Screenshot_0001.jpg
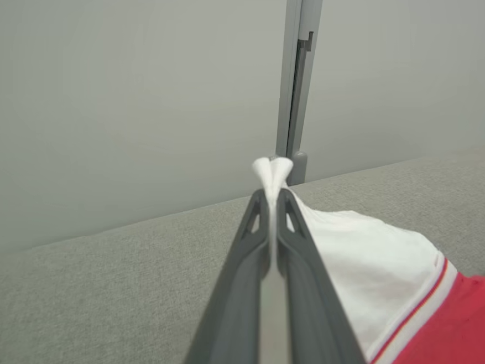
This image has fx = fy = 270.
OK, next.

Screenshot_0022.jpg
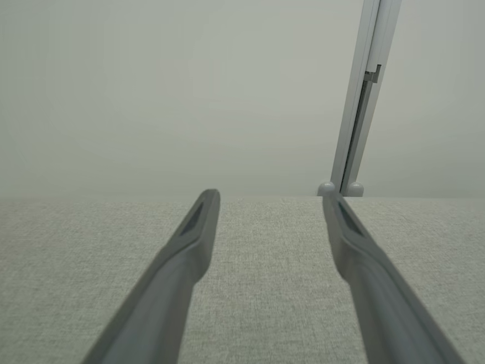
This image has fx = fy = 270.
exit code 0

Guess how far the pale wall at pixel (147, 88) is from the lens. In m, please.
In this image, the depth of the pale wall at pixel (147, 88) is roughly 0.535 m.
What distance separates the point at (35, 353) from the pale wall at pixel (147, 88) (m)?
Going straight from the point at (35, 353) to the pale wall at pixel (147, 88) covers 0.469 m.
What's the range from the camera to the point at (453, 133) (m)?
By my estimate, the point at (453, 133) is 0.551 m from the camera.
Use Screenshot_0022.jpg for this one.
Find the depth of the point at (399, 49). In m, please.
From where the picture was taken, the point at (399, 49) is about 0.483 m away.
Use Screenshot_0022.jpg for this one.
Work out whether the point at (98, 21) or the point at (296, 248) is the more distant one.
Between the point at (98, 21) and the point at (296, 248), the greater distance from the camera belongs to the point at (98, 21).
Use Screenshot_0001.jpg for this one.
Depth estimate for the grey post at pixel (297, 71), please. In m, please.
The grey post at pixel (297, 71) has a depth from the camera of 0.545 m.
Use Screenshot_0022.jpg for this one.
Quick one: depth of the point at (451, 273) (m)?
By my estimate, the point at (451, 273) is 0.196 m from the camera.
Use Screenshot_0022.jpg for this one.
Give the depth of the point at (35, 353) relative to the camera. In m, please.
Along the camera's viewing axis, the point at (35, 353) is 0.156 m out.
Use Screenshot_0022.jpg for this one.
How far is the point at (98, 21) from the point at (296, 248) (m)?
The point at (98, 21) and the point at (296, 248) are 0.511 m apart.
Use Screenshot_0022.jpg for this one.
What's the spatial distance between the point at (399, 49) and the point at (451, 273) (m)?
Measured in 3D, the distance from the point at (399, 49) to the point at (451, 273) is 0.459 m.
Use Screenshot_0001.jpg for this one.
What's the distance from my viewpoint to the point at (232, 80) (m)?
Seen from the camera, the point at (232, 80) lies at a depth of 0.501 m.
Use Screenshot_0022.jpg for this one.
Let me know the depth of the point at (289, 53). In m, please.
The distance between the lens and the point at (289, 53) is 0.496 m.
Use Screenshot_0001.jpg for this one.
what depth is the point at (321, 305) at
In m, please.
By my estimate, the point at (321, 305) is 0.060 m from the camera.
